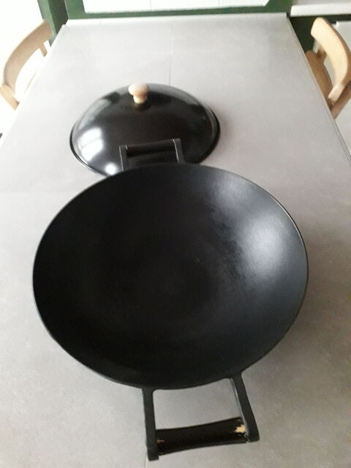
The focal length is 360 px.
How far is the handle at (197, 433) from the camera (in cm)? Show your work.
Endpoints: (144, 425), (250, 405)
Physical size ≈ 10.7 cm
Apparent size = √((250 − 144)² + (425 − 405)²) = 108 px
Depth = focal length × physical size / apparent size = 360 × 10.7 / 108 = 35.7 cm
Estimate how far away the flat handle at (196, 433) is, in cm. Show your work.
Endpoints: (144, 425), (252, 409)
Physical size ≈ 10.8 cm
Apparent size = √((252 − 144)² + (425 − 409)²) = 109 px
Depth = focal length × physical size / apparent size = 360 × 10.8 / 109 = 35.7 cm
